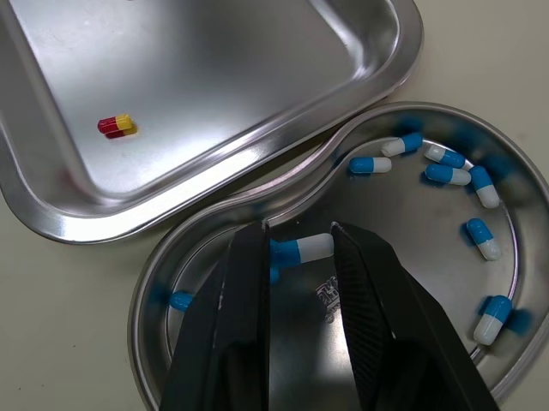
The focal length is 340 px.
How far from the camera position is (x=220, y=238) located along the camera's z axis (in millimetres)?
150

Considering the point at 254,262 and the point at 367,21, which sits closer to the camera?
the point at 254,262

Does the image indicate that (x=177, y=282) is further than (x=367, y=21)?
No

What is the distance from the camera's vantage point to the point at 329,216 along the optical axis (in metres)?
0.157

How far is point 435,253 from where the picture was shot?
0.155 m

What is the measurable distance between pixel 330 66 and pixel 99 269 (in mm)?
162

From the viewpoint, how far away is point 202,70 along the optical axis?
192mm

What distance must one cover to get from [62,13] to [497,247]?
10.71 inches

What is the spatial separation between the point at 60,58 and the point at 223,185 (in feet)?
0.449

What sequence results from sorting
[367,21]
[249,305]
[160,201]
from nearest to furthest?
[249,305] < [160,201] < [367,21]

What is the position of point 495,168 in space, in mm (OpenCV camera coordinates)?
(102, -19, 153)

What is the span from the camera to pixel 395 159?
165 millimetres

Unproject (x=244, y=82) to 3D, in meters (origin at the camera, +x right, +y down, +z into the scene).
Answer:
(-0.017, -0.071, 0.188)

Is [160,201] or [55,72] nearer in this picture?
[160,201]

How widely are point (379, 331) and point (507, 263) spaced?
0.399ft

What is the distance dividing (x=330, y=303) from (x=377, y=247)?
73 millimetres

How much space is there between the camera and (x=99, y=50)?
19.3 cm

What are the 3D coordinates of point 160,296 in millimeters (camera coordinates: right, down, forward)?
(-46, 36, 135)

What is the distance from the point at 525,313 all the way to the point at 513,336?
1.1cm

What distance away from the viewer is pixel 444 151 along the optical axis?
0.160 meters

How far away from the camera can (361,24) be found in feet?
0.619

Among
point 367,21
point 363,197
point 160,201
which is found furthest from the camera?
point 367,21

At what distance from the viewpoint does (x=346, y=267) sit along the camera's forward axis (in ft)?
0.289
